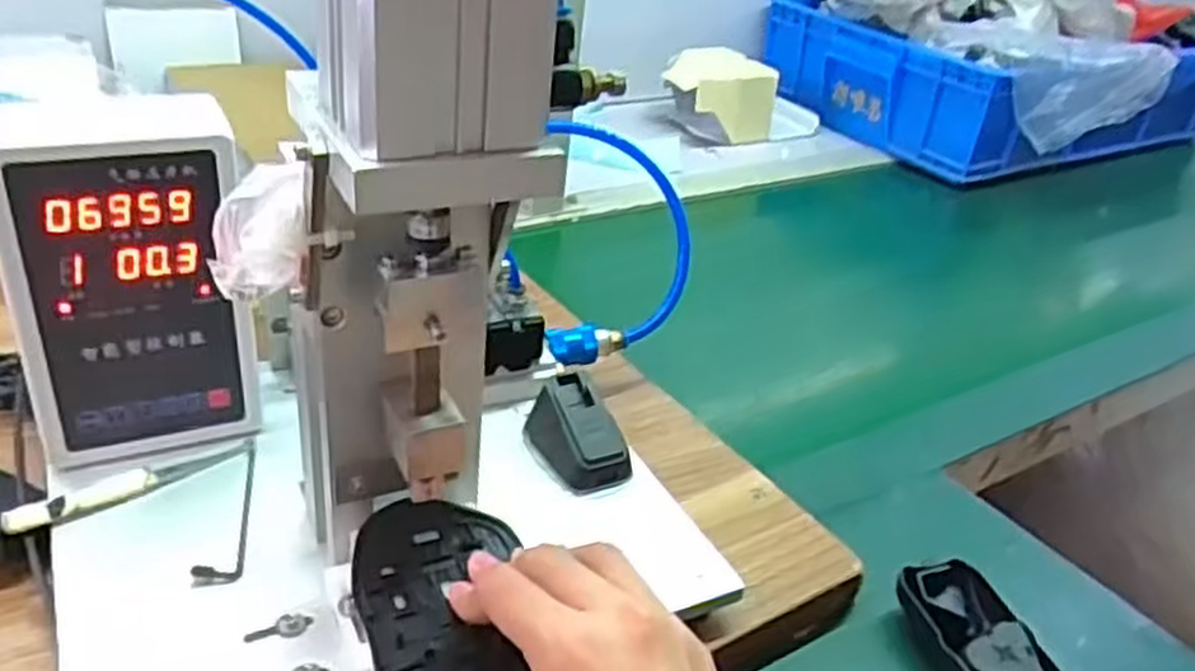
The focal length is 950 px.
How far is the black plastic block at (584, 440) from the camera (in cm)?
54.1
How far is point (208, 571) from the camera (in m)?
0.480
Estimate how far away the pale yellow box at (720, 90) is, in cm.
118.4
